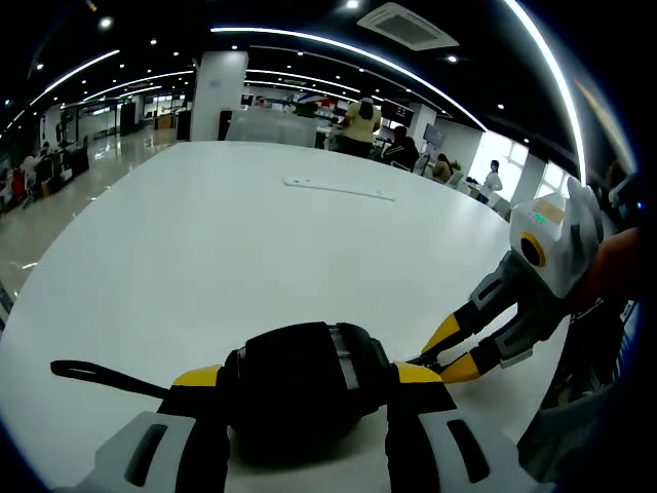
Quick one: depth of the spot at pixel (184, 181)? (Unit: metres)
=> About 0.369 metres.
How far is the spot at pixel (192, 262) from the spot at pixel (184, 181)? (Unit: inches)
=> About 10.5 inches.
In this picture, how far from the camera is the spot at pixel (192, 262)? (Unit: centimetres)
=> About 20.9 centimetres.
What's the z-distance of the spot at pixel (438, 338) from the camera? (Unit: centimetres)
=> About 17.3 centimetres.
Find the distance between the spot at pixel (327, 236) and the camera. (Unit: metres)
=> About 0.300 metres.
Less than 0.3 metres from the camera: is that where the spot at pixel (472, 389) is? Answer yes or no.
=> Yes.
